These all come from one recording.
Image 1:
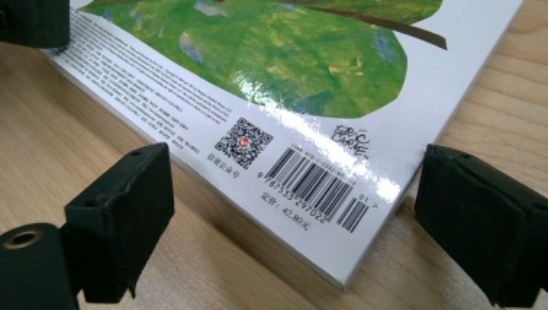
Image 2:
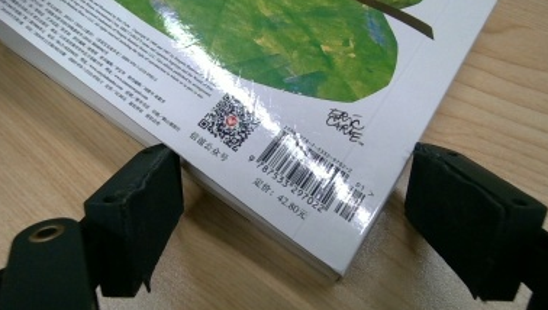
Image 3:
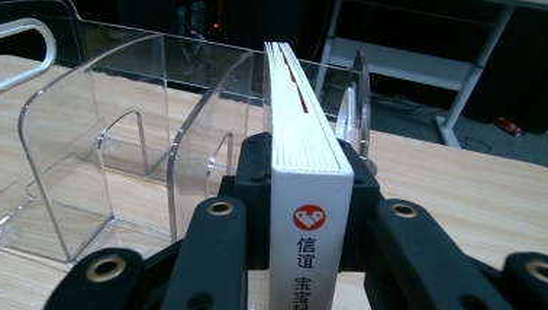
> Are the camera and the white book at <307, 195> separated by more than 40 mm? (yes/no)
Yes
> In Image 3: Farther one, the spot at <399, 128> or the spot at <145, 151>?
spot at <399, 128>
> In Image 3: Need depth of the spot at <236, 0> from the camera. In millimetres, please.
1487
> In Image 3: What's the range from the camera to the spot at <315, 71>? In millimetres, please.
232
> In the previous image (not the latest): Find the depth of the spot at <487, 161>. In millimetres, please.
112
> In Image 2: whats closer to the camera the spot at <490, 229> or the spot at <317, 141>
spot at <490, 229>
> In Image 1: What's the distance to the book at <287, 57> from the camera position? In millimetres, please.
110
